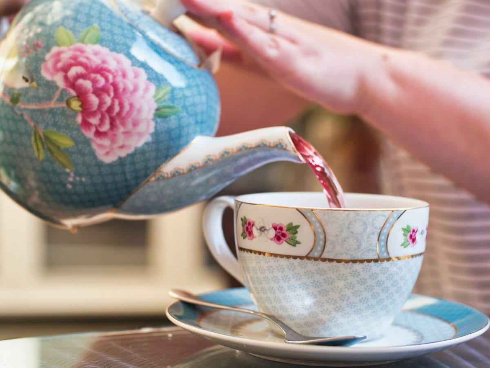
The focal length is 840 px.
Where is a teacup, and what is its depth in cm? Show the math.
Position in the image: (323, 257)
Edges: (205, 237), (419, 269)
Size in the image = sqrt((419 - 205)^2 + (269 - 237)^2) = 216 px
Physical size ≈ 10.3 cm
Distance = focal length * physical size / size in the image = 840 * 10.3 / 216 = 40.1 cm
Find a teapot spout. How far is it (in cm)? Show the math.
Position in the image: (208, 169)
Edges: (113, 213), (293, 131)
Size in the image = sqrt((293 - 113)^2 + (213 - 131)^2) = 198 px
Physical size ≈ 10.1 cm
Distance = focal length * physical size / size in the image = 840 * 10.1 / 198 = 42.8 cm
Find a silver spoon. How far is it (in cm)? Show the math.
Position in the image: (284, 327)
Edges: (168, 293), (365, 337)
Size in the image = sqrt((365 - 168)^2 + (337 - 293)^2) = 202 px
Physical size ≈ 9.5 cm
Distance = focal length * physical size / size in the image = 840 * 9.5 / 202 = 39.5 cm
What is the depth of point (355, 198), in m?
0.466
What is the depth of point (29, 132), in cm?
42.5
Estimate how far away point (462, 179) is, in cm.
54.6
